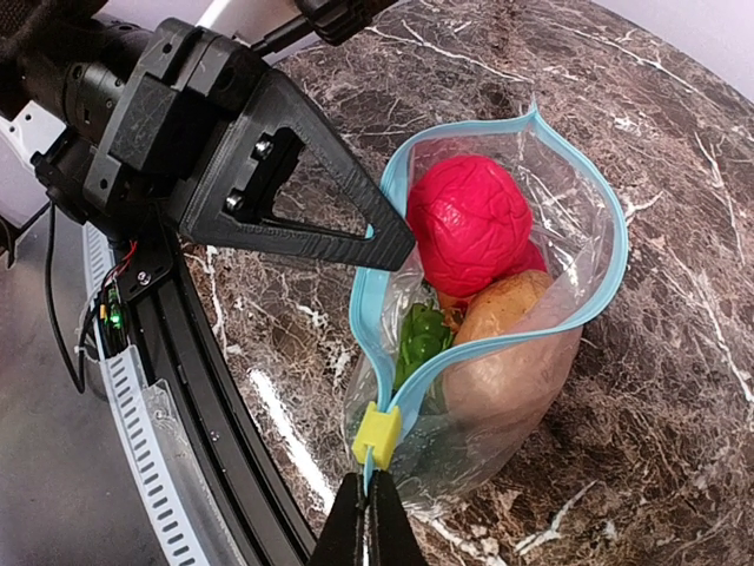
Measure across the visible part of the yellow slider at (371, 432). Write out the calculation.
True span ≈ 1.0 cm
Opposite edges: (358, 428), (397, 441)
Span in pixels = √((397 - 358)² + (441 - 428)²) = 41 px
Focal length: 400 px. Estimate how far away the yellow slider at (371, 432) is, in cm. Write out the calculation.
Distance = focal length · true span / span in pixels = 400 · 1.0 / 41 = 9.8 cm
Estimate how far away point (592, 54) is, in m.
0.406
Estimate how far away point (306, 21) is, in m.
0.124
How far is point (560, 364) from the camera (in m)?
0.165
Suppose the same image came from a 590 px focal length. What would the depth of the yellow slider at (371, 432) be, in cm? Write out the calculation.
Distance = focal length · true span / span in pixels = 590 · 1.0 / 41 = 14.4 cm
